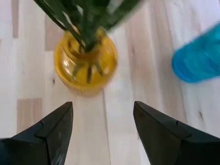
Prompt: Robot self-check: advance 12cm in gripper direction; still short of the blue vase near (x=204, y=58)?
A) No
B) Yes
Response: A)

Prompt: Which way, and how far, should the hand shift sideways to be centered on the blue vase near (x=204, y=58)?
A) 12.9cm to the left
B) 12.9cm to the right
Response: B)

